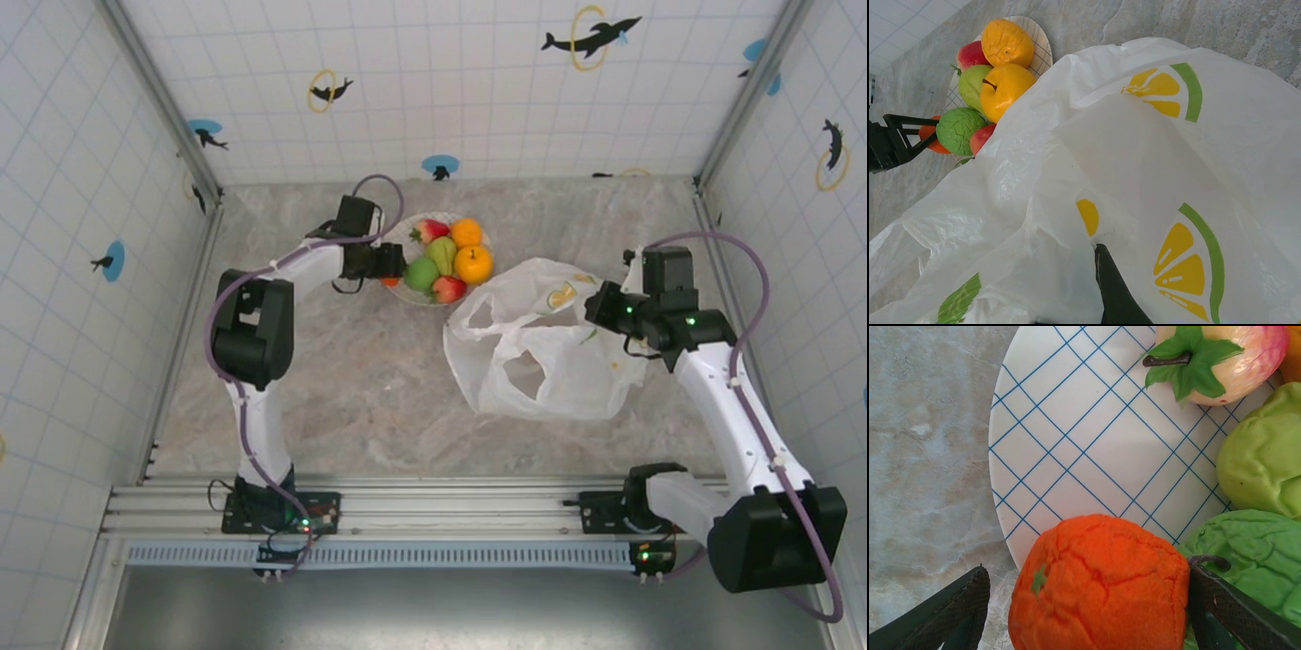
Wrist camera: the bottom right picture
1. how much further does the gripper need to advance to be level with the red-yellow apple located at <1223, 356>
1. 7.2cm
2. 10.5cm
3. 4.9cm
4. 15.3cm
3. 4.9cm
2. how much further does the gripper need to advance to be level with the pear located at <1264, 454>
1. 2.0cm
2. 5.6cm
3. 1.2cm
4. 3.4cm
4. 3.4cm
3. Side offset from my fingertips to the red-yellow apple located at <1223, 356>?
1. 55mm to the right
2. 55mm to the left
1. 55mm to the right
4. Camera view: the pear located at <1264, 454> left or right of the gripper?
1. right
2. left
1. right
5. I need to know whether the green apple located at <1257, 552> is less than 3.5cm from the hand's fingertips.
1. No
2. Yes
1. No
